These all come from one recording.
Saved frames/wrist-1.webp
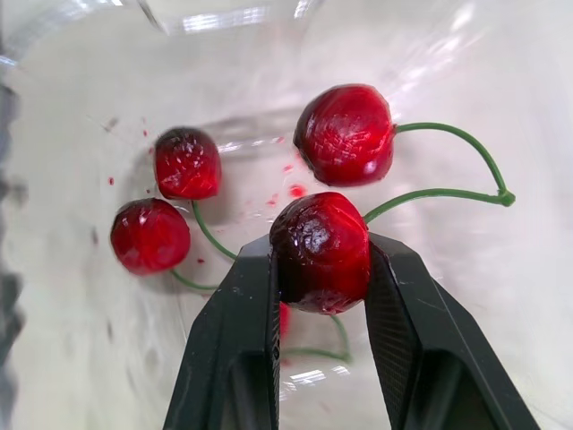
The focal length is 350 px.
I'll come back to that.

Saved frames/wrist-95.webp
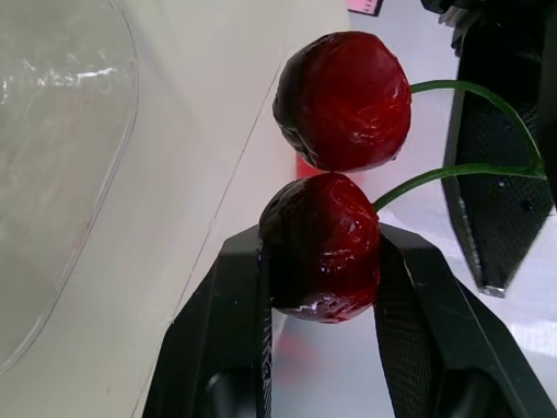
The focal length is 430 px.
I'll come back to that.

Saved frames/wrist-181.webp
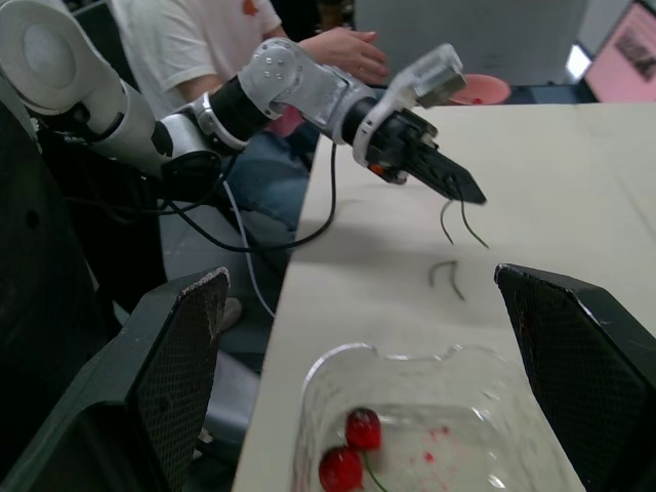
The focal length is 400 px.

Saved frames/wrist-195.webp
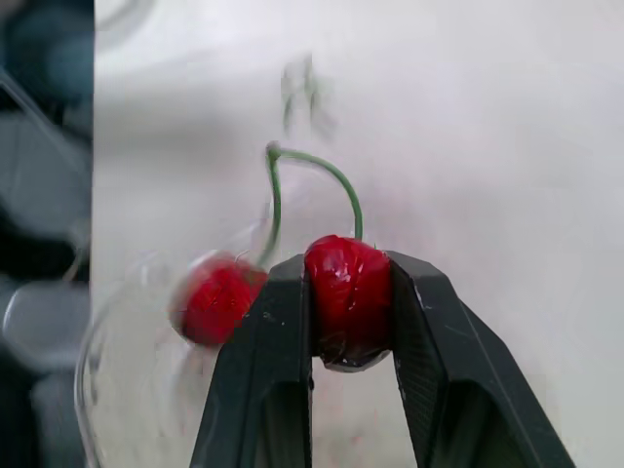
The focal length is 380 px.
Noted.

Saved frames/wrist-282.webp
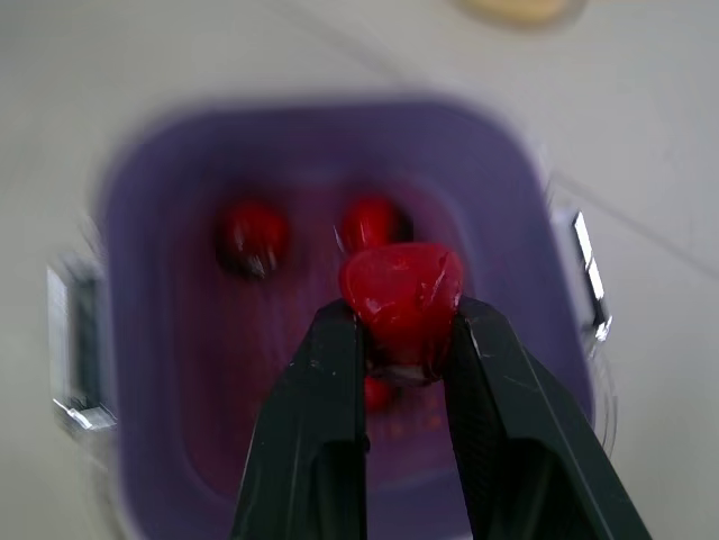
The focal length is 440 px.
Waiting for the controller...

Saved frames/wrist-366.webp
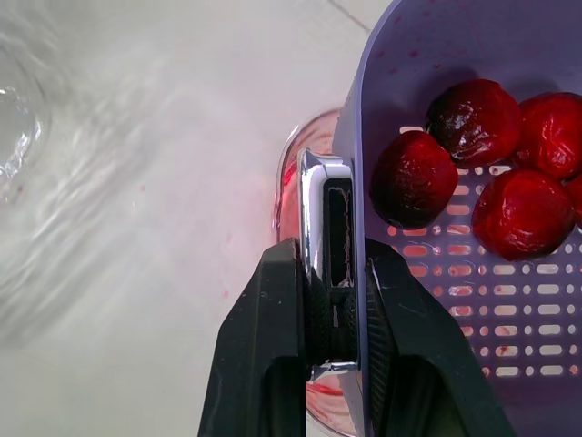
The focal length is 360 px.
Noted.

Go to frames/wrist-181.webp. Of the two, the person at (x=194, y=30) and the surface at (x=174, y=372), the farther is the person at (x=194, y=30).
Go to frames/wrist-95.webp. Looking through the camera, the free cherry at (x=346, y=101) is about 8.4 cm away.
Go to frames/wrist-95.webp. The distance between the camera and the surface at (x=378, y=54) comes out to 8.6 cm.
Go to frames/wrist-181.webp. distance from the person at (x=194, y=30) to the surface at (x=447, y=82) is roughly 66.7 cm
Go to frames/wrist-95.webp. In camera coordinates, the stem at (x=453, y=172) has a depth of 10.9 cm.
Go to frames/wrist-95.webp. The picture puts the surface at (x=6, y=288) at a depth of 20.7 cm.
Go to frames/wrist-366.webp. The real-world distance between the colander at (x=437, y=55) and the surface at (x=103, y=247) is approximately 20.0 cm.
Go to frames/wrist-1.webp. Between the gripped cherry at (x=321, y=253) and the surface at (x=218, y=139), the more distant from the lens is the surface at (x=218, y=139).
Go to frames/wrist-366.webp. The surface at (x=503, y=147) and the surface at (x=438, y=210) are 3.2 cm apart.
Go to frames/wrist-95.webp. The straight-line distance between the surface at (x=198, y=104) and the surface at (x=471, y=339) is 30.6 cm.
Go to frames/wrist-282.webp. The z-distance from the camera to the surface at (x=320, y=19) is 25.7 cm.
